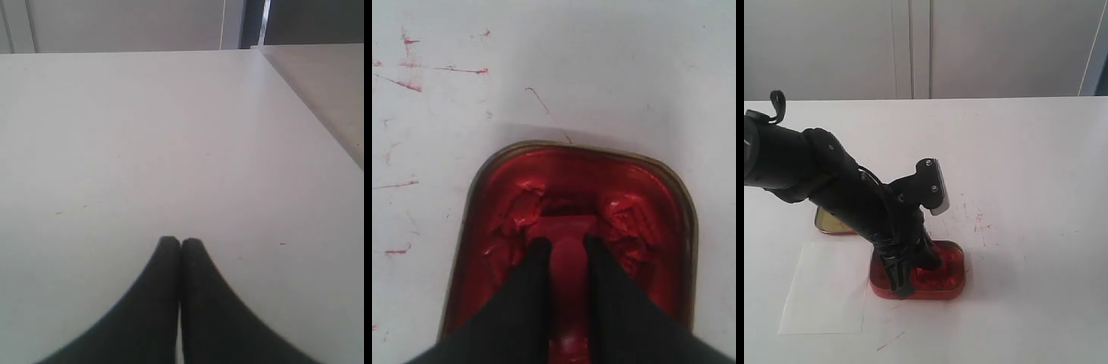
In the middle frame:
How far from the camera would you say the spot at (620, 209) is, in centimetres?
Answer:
Looks like 14.1 cm.
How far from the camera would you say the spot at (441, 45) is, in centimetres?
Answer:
Looks like 17.6 cm.
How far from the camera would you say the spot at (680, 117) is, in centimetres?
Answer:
Looks like 16.5 cm.
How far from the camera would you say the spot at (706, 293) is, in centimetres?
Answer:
Looks like 15.0 cm.
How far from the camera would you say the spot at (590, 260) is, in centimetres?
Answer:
Looks like 10.0 cm.
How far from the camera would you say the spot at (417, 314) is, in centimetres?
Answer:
Looks like 15.2 cm.
